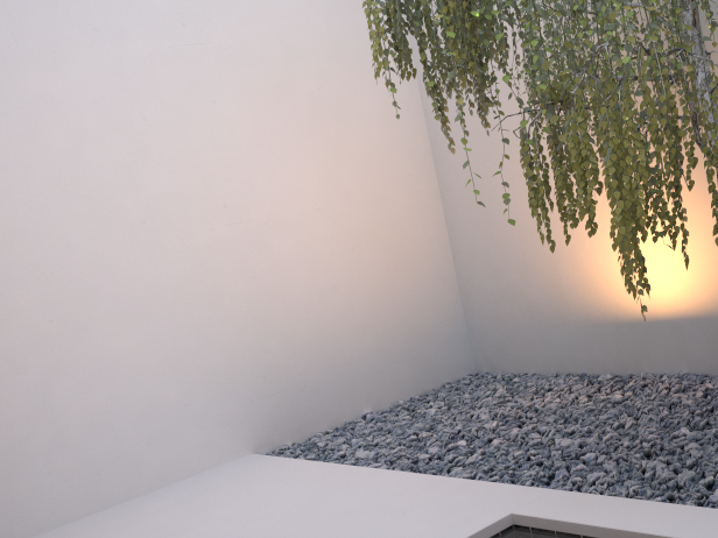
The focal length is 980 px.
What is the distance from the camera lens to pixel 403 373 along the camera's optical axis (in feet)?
18.4

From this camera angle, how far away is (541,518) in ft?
10.1

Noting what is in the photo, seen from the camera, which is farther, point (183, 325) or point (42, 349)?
point (183, 325)

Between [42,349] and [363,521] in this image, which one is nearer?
[363,521]

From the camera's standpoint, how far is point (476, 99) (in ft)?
11.9

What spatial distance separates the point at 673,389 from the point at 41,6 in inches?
128

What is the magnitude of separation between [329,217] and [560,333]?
139cm

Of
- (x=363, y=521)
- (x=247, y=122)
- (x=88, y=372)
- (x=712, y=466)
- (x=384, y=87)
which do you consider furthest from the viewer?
(x=384, y=87)

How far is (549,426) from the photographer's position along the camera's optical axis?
4.23 m

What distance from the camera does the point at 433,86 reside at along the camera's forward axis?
3.47 meters

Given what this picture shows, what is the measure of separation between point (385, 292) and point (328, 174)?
0.73m

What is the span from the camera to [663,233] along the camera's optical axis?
2.83 meters

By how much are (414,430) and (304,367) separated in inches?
29.6

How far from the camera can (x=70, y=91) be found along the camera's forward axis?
15.5 ft

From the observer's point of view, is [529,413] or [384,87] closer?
[529,413]

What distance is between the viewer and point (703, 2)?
261cm

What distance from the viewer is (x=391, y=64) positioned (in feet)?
18.7

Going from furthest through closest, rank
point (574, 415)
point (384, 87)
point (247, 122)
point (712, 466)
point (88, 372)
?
point (384, 87) > point (247, 122) > point (88, 372) > point (574, 415) > point (712, 466)

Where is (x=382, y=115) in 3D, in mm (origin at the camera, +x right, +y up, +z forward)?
(128, 857, 5645)

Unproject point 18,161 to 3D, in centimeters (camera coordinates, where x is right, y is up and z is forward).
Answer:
(-139, 45, 460)

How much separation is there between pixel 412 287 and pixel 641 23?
85.4 inches

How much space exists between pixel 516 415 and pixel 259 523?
1.38 metres

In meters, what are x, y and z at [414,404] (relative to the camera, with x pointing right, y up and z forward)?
(0.32, -0.74, 5.42)
